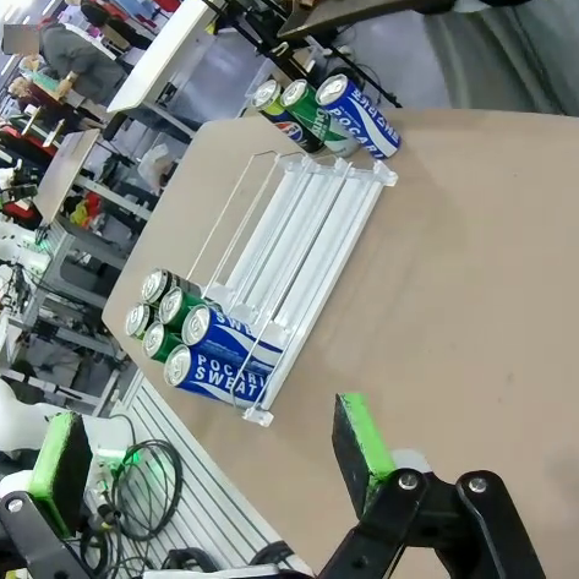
Q1. the blue Pocari Sweat can located at column 195, row 371 how wide
Roughly is fine.
A1. Looks like 0.05 m.

Q2. I'm trying to tell which is farther from the camera, the blue Pocari Sweat can located at column 195, row 371 or the can rack.
A2. The more distant is the can rack.

